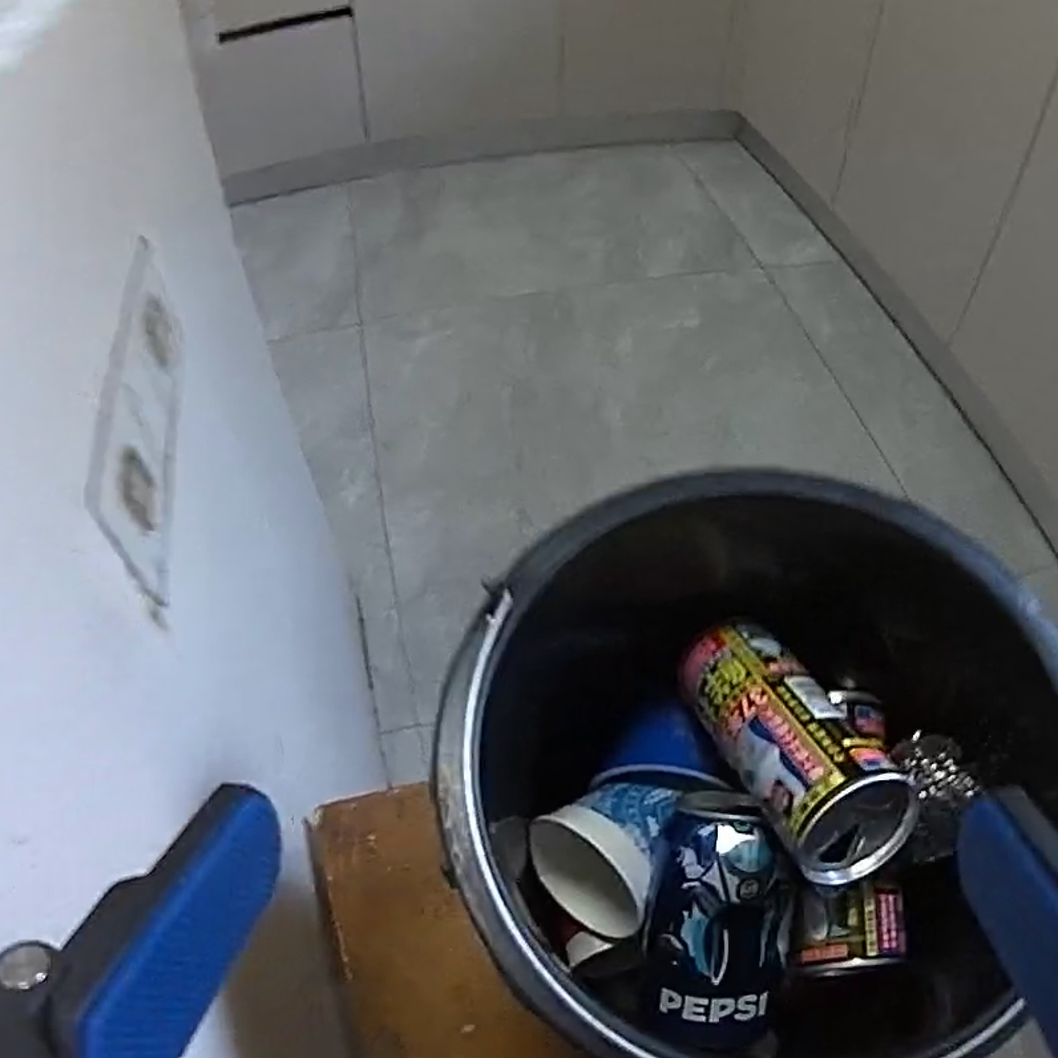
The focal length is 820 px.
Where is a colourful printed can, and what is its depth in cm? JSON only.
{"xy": [830, 790], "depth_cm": 28.4}
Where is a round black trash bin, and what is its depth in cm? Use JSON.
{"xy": [859, 580], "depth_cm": 34.9}
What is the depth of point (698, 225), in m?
1.604
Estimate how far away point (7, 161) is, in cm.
15.9
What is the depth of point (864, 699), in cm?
38.1
